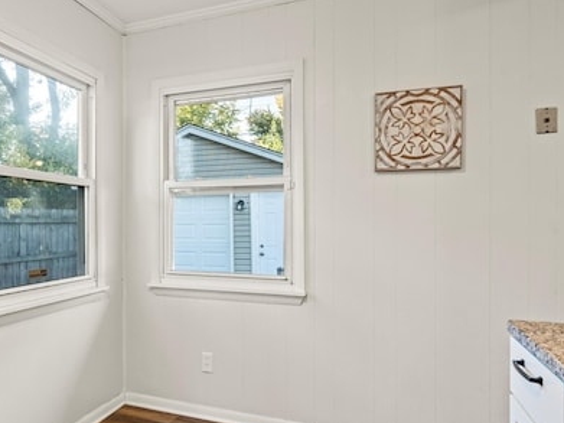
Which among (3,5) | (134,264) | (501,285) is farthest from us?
(134,264)

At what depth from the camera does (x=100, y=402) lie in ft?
8.38

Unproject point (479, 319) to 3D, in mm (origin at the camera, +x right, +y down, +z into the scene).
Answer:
(976, 549, 2330)

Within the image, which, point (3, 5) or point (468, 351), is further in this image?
point (468, 351)

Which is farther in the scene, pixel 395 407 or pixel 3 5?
pixel 395 407

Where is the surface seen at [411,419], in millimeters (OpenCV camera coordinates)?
(673, 1102, 2376)

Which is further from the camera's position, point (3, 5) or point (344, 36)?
point (344, 36)

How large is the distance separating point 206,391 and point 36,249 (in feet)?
4.41

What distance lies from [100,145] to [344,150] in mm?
1460

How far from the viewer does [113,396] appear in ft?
8.81

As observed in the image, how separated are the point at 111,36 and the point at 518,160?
2442 millimetres

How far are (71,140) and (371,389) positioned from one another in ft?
7.20

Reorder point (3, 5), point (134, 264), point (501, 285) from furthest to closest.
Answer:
point (134, 264)
point (501, 285)
point (3, 5)

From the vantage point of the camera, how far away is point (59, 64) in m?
2.28

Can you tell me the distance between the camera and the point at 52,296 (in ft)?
7.11

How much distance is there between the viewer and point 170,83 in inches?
109

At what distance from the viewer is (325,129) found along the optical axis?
254cm

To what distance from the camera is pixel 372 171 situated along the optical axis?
8.08 ft

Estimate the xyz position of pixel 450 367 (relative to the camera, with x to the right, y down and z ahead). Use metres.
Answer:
(0.85, 0.80, 2.35)

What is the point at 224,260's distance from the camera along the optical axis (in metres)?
2.73

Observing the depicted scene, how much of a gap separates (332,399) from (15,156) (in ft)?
6.95

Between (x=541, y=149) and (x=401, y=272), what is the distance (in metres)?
0.87

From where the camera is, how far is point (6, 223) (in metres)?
1.95
